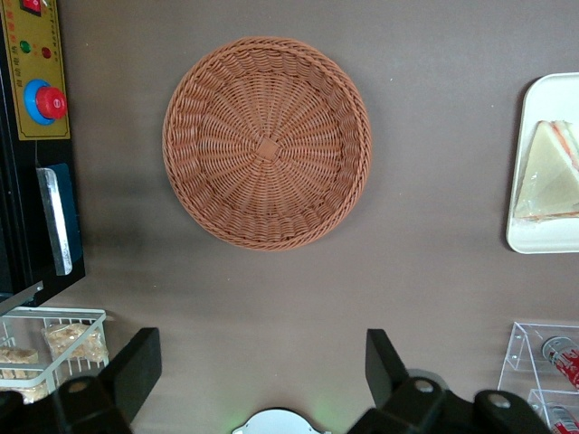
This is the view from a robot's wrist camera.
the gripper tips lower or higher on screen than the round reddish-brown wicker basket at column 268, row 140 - lower
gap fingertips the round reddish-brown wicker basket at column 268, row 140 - 15.8 inches
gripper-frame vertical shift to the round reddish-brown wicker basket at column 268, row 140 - 4.4 inches up
